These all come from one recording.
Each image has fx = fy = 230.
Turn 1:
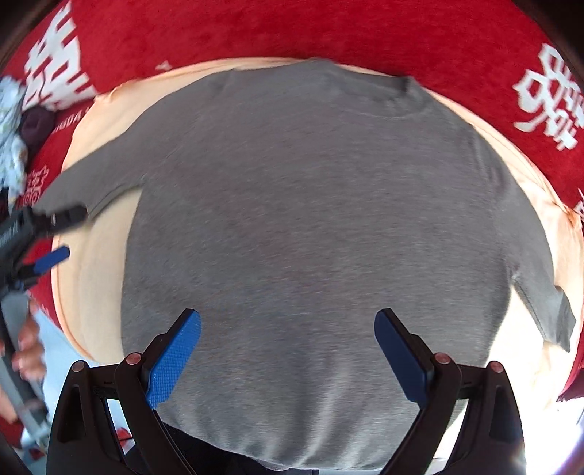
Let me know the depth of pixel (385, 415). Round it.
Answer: 0.15m
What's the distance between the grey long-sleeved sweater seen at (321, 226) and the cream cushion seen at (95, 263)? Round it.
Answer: 0.30m
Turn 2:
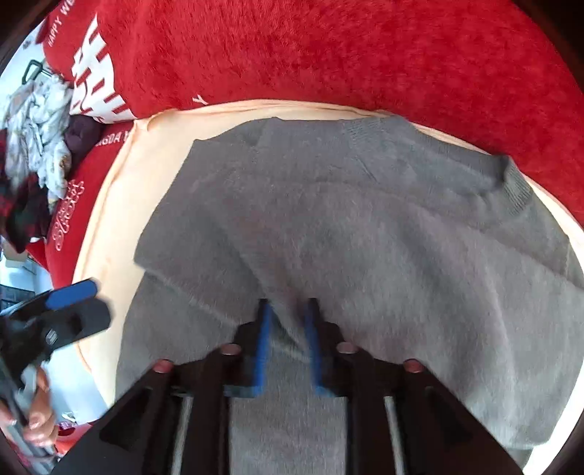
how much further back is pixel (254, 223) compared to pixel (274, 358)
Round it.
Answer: 0.03m
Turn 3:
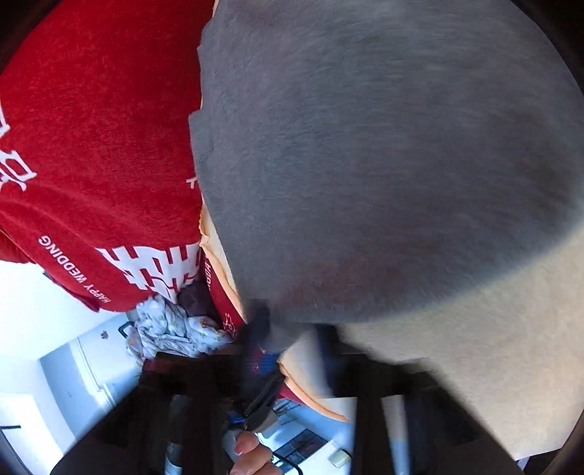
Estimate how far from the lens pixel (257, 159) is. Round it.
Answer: 0.13m
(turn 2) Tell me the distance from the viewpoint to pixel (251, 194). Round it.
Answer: 0.17m
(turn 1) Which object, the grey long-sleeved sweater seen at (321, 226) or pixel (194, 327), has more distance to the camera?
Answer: the grey long-sleeved sweater seen at (321, 226)
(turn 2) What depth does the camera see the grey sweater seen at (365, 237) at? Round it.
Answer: 0.14m
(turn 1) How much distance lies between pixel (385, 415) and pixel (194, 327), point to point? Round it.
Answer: 0.19m
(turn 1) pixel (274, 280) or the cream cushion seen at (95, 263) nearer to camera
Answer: pixel (274, 280)
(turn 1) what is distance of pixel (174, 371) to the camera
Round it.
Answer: 0.07m
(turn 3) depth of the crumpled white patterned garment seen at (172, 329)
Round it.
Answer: 0.63m
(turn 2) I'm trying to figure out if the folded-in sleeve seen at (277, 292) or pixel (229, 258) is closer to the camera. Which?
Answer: the folded-in sleeve seen at (277, 292)
